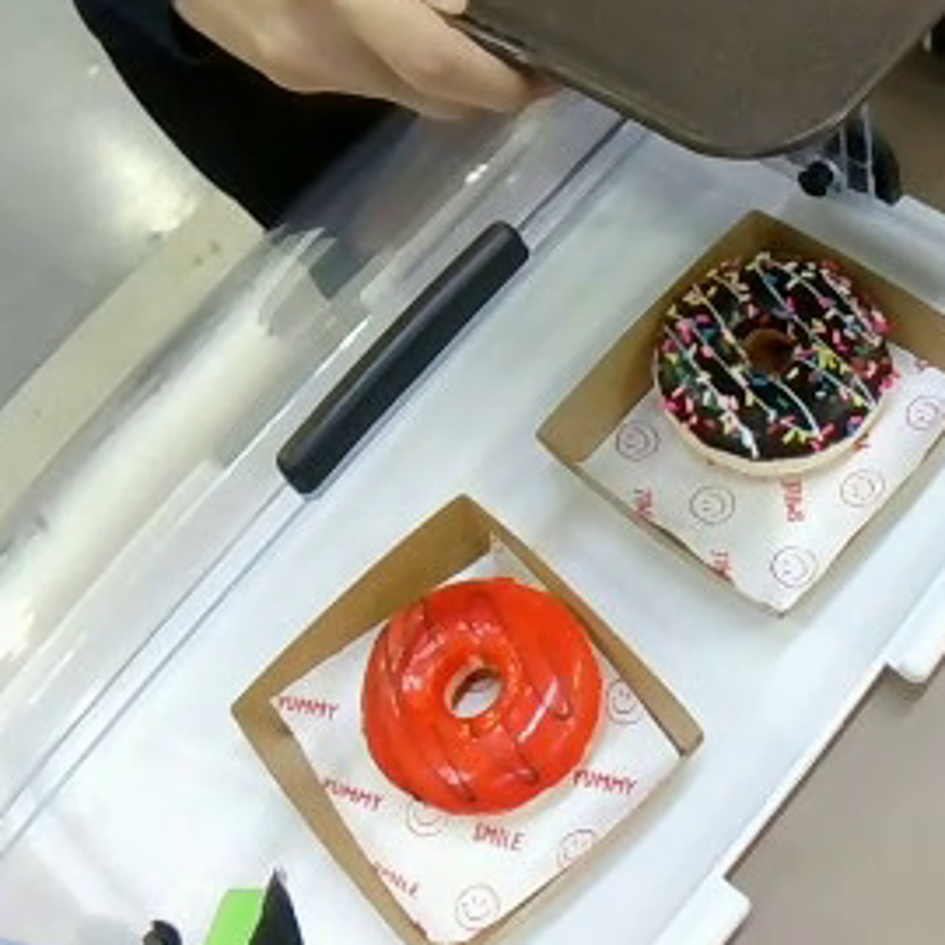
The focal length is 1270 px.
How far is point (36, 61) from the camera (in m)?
2.214
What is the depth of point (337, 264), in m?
0.372
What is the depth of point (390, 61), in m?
0.355
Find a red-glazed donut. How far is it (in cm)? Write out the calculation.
Location: (474, 761)
Opposite edges: (365, 696), (600, 696)
Size in pixels = 600 - 365 = 235 px
Actual size ~ 8.9 cm
Depth = focal length * actual size / size in pixels = 1270 * 8.9 / 235 = 48.1 cm
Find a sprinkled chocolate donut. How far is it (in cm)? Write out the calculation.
Location: (771, 365)
Opposite edges: (691, 435), (854, 287)
Size in pixels = sqrt((854 - 691)**2 + (435 - 287)**2) = 220 px
Actual size ~ 9.0 cm
Depth = focal length * actual size / size in pixels = 1270 * 9.0 / 220 = 52.0 cm
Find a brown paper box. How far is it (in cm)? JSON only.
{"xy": [460, 533], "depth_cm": 49.9}
